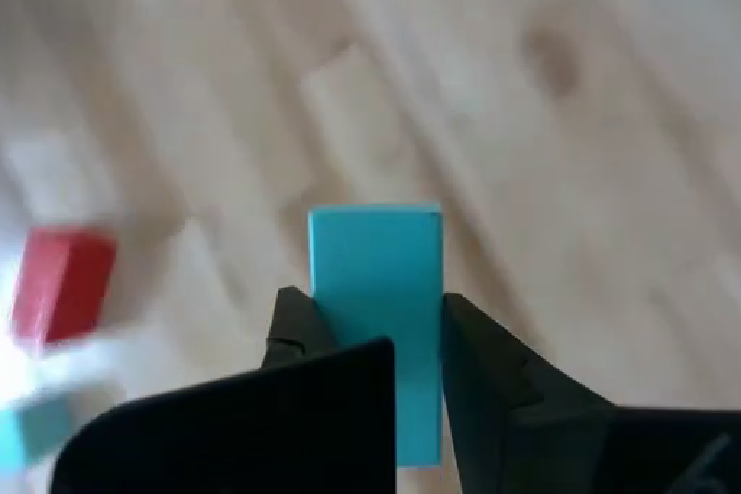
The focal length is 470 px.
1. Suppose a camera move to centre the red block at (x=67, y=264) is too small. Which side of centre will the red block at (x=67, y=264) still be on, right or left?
Left.
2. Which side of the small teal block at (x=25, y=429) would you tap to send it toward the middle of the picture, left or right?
Left.
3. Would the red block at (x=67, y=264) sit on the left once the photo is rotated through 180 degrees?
No.
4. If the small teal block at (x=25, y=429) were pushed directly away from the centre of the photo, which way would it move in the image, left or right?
Left.
